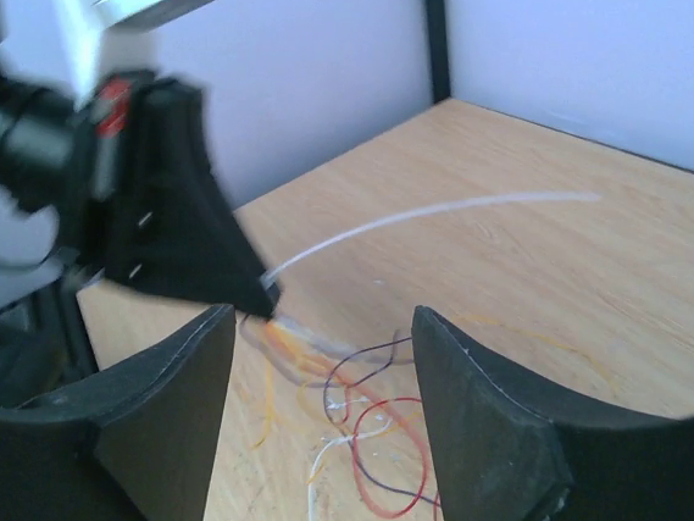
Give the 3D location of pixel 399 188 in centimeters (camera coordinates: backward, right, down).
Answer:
(-68.9, 7.5, -10.3)

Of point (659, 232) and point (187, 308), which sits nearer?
point (659, 232)

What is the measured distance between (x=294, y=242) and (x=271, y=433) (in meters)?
0.278

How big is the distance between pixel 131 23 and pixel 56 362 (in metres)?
0.311

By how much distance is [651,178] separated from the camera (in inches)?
23.20

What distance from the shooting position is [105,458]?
61mm

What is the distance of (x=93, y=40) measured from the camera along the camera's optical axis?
7.42 inches

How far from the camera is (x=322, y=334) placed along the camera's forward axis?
1.680 ft

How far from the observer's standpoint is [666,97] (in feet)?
1.976

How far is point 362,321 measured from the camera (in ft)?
1.690

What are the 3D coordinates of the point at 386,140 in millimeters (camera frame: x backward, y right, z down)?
(-803, 65, -200)

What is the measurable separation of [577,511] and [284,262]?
57.1cm

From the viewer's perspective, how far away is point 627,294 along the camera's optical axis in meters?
0.470

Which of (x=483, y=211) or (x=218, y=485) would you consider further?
(x=483, y=211)

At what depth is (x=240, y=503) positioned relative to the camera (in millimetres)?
393

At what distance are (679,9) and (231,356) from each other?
653mm

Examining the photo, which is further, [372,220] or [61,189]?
[372,220]
